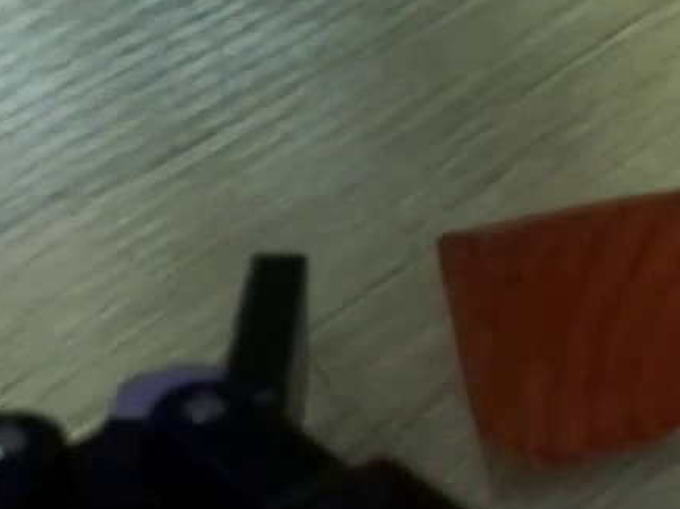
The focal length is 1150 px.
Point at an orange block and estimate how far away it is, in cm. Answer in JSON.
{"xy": [586, 294], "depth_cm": 19.7}
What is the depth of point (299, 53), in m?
0.222
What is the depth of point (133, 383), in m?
0.208
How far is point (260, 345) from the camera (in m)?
0.130
